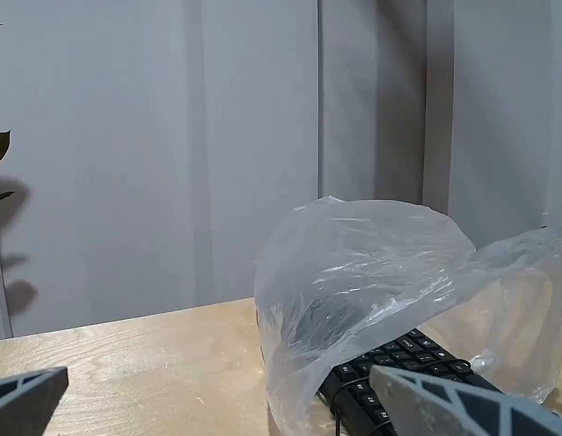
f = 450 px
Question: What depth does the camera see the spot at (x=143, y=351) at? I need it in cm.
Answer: Depth: 43.8 cm.

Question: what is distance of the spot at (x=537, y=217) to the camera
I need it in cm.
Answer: Around 276.1 cm.

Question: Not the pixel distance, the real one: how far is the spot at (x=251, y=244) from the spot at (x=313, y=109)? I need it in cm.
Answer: It comes to 61.9 cm.

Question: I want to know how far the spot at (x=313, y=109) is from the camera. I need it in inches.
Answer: It's 74.5 in away.

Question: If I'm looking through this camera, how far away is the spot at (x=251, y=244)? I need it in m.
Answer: Around 1.861 m.

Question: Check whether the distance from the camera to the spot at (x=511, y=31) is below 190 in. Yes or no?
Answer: Yes.

